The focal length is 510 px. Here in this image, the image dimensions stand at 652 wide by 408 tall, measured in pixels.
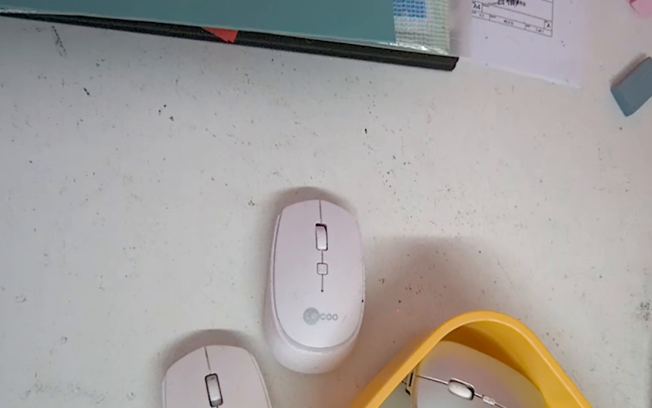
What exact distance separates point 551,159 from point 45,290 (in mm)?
349

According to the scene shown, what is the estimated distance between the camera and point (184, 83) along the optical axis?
33.3 centimetres

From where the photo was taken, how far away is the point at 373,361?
0.326m

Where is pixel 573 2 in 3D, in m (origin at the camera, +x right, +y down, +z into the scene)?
(0.198, -0.146, 0.415)

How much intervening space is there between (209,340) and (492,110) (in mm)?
250

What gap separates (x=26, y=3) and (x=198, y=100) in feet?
0.299

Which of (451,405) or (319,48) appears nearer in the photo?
(451,405)

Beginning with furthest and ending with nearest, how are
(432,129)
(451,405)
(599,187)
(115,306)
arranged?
1. (599,187)
2. (432,129)
3. (115,306)
4. (451,405)

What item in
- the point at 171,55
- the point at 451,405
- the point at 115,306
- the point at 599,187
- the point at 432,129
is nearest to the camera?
the point at 451,405

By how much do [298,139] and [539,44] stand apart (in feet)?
0.671

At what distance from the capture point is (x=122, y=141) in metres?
0.319

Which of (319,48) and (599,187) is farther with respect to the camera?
(599,187)

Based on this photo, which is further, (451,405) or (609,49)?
(609,49)

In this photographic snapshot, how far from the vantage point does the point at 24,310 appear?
0.290m

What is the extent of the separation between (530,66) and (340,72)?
0.151 m

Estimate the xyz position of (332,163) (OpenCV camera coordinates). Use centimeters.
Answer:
(0.6, -2.2, 34.5)

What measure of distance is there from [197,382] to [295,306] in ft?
0.221

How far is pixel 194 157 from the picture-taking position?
0.326 meters

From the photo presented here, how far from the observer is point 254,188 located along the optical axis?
0.331 m

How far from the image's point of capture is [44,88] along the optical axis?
0.315 metres

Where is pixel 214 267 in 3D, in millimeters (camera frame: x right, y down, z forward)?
(-66, 38, 316)

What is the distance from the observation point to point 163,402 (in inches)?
11.04

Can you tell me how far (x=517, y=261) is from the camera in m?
0.364
